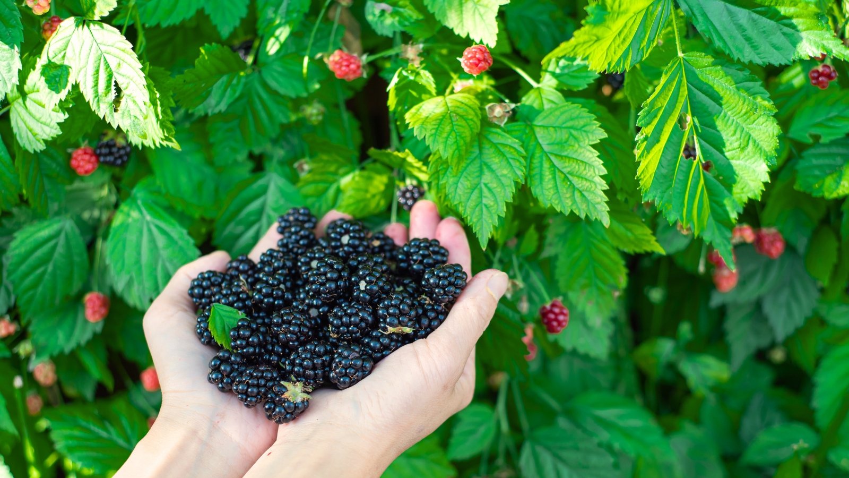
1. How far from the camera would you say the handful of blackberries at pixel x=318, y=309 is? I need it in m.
0.394 m
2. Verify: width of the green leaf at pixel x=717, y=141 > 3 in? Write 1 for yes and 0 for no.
0
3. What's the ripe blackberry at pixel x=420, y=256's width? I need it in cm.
1.8 cm
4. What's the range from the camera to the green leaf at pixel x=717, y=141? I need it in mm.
355 mm
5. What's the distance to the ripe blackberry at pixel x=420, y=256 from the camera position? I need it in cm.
40.3 cm
